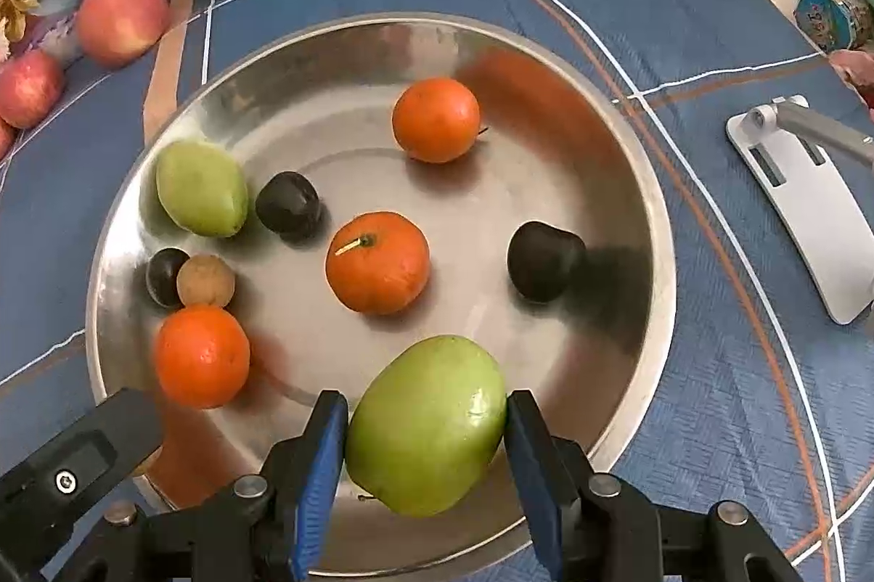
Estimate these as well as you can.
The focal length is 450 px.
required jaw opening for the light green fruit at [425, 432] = 3.6 centimeters
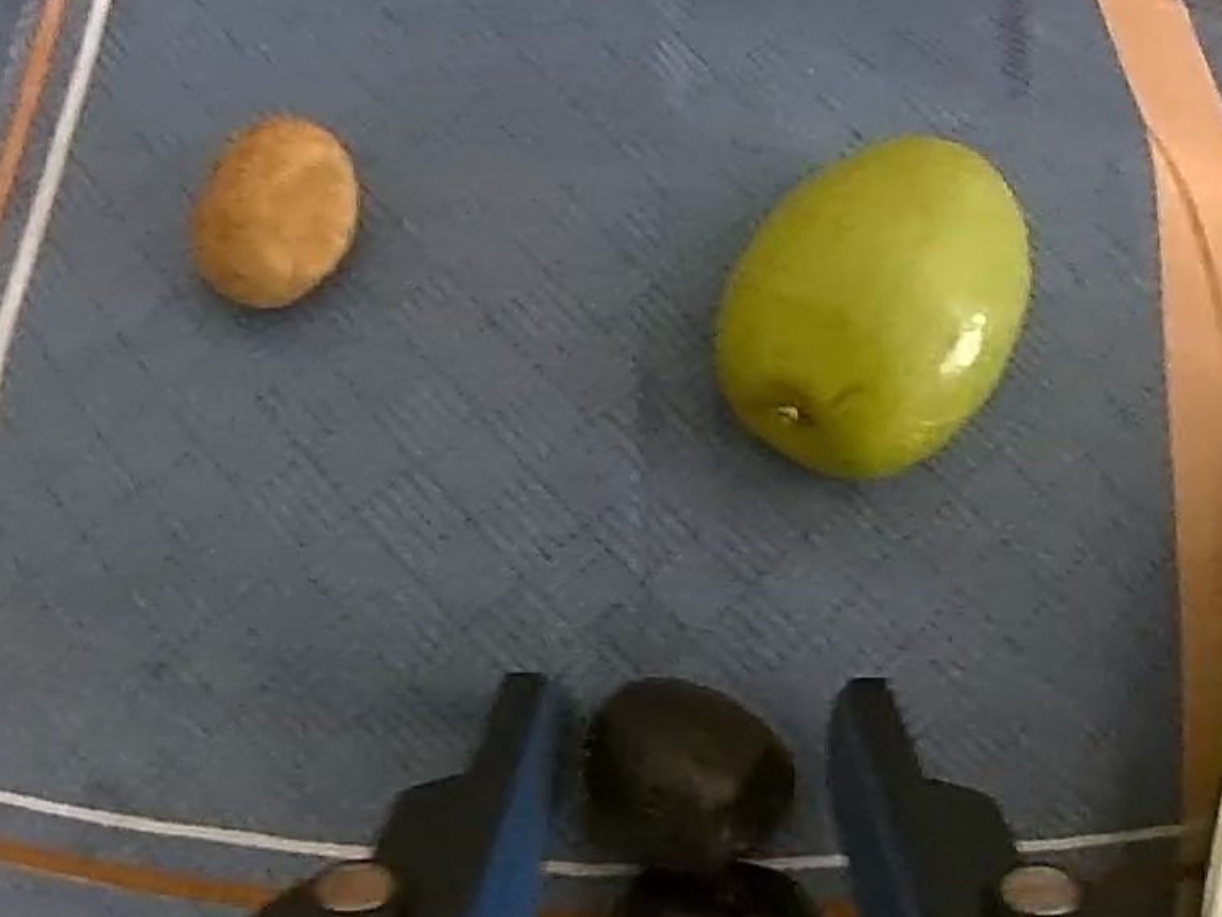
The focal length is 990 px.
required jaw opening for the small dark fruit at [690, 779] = 2.5 centimeters
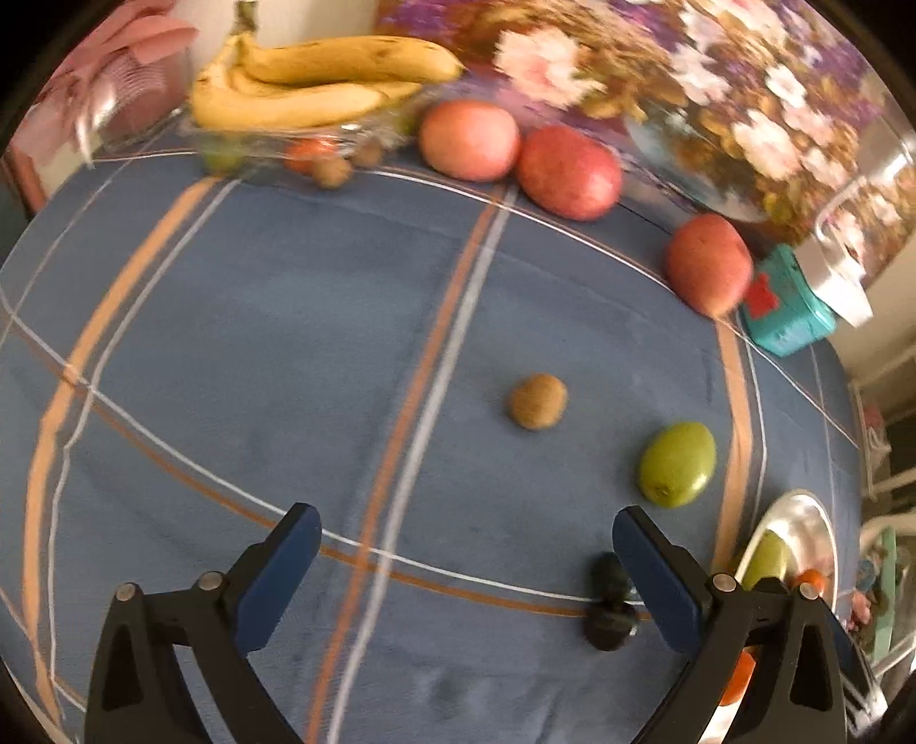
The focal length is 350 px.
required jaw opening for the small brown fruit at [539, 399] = 2.5 centimeters
